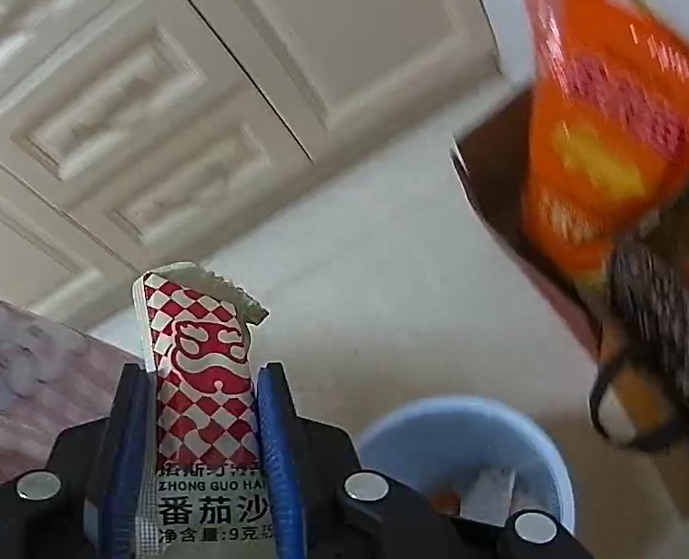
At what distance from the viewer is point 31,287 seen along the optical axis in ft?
3.227

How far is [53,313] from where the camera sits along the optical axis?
1.059 meters

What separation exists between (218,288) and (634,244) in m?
0.444

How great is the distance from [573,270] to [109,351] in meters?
0.562

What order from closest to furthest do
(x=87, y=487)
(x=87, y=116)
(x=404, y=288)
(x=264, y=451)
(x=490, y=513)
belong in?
(x=87, y=487), (x=264, y=451), (x=490, y=513), (x=87, y=116), (x=404, y=288)

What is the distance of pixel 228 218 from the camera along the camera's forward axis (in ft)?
3.413

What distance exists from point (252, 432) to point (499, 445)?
20.03 inches

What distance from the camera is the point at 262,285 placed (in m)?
1.037

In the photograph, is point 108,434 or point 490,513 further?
point 490,513

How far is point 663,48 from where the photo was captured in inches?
18.10

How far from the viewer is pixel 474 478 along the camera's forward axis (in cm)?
66.2

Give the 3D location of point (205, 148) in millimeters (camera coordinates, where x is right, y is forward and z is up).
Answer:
(-228, 903, 219)

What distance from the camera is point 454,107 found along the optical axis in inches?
40.86

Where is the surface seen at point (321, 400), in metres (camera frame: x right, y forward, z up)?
(-0.032, 0.879, -0.190)

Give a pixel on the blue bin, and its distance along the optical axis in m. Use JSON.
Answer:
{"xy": [463, 443], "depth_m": 0.591}

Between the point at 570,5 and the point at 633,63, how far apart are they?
9.4cm

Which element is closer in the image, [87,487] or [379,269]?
[87,487]

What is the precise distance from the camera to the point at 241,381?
121mm
